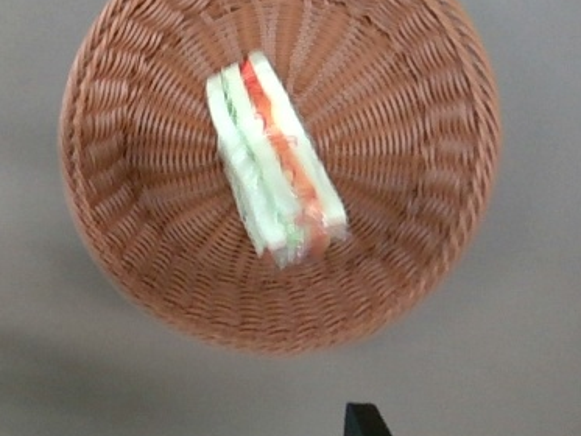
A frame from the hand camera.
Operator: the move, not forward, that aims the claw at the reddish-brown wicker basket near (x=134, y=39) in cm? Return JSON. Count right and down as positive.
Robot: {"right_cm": -4.2, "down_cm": -13.1}
